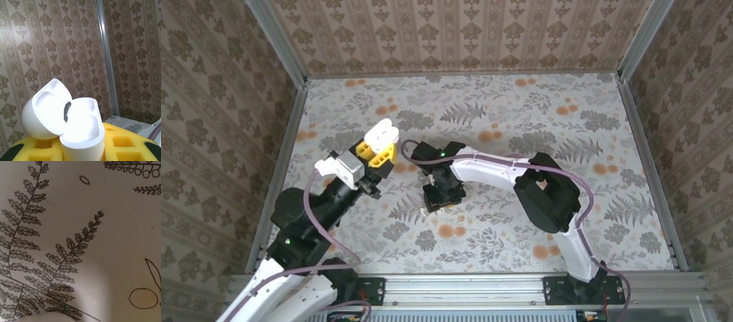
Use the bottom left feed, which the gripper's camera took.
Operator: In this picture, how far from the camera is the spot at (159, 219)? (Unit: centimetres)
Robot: 8.5 cm
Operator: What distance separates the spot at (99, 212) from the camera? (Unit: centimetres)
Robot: 8.5 cm
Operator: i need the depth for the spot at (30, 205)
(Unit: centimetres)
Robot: 8.6 cm
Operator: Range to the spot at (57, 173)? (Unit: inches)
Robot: 3.2 in
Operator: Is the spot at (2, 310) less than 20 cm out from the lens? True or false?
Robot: true
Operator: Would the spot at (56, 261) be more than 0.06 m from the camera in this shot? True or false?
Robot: true
